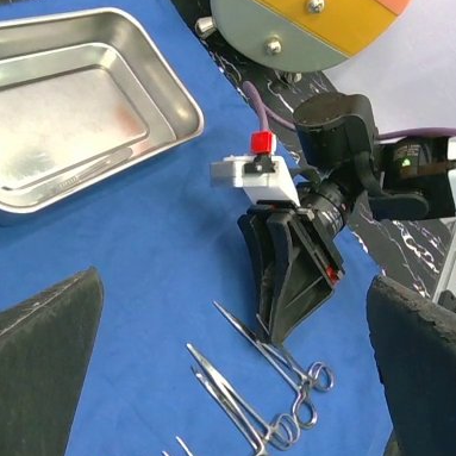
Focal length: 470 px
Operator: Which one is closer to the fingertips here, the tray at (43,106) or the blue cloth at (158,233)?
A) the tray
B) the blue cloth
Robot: B
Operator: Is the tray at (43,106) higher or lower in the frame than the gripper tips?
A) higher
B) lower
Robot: A
